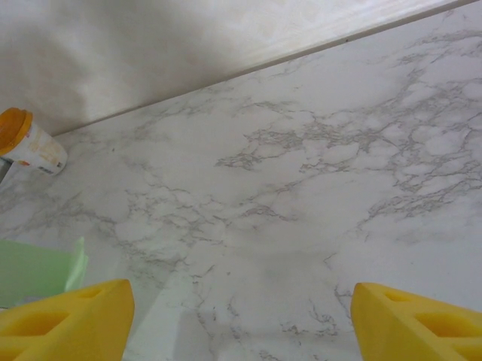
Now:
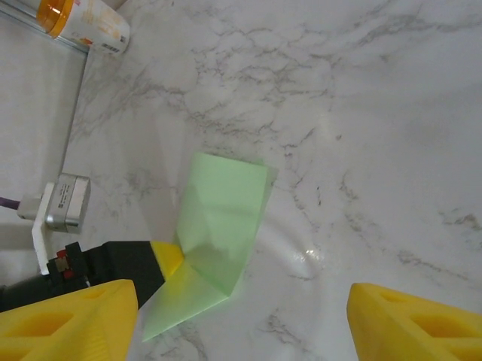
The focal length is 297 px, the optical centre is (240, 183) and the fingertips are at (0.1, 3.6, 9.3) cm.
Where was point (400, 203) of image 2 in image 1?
[261, 318]
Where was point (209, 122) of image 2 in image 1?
[135, 251]
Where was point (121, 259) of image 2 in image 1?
out of view
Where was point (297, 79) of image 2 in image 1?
[204, 230]
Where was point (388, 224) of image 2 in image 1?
[255, 333]
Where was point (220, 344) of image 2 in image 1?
out of view
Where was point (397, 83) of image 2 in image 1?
[260, 243]
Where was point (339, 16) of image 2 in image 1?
[231, 196]
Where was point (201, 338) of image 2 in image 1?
out of view
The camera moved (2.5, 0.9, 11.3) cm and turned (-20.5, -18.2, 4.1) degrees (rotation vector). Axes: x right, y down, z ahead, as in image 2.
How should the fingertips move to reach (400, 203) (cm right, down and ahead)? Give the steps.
Match in image 1: (261, 318)
Lens distortion: small
Corrected for the turn = (261, 318) rotated by (20.5, 18.2, -4.1) degrees = (362, 203)
Disparity in x = 362 - 400 = -38 px
Pixels from centre = 362 - 240 = 122 px
Depth = (focal length * move right - pixels from centre * move ahead) / disparity = (297 * 2.5 - 122 * 11.3) / (-38) = (742.5 - 1378.6) / (-38) = -636.1 / (-38) = 16.7 cm
Right of the camera = (x - centre x) * depth / focal length = (400 - 240) * 16.7 / 297 = 9.0 cm
Down from the camera = (y - centre y) * depth / focal length = (203 - 183) * 16.7 / 297 = 1.1 cm
From the fingertips = (right, down, depth) - fingertips = (9.0, 1.1, 16.7) - (0.1, 3.6, 9.3) = (8.9, -2.5, 7.4) cm
Would the fingertips close on that exact spot? no
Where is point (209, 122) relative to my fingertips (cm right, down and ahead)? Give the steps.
Match in image 1: (135, 251)
Lens distortion: small
Corrected for the turn = (135, 251) rotated by (20.5, 18.2, -4.1) degrees = (236, 145)
Disparity in x = 236 - 209 = 27 px
Pixels from centre = 236 - 240 = -4 px
Depth = (focal length * move right - pixels from centre * move ahead) / disparity = (297 * 2.5 - (-4) * 11.3) / 27 = (742.5 - (-45.2)) / 27 = 787.7 / 27 = 29.2 cm
Right of the camera = (x - centre x) * depth / focal length = (209 - 240) * 29.2 / 297 = -3.0 cm
Down from the camera = (y - centre y) * depth / focal length = (122 - 183) * 29.2 / 297 = -6.0 cm
From the fingertips = (right, down, depth) - fingertips = (-3.0, -6.0, 29.2) - (0.1, 3.6, 9.3) = (-3.1, -9.6, 19.9) cm
Would the fingertips close on that exact spot? no
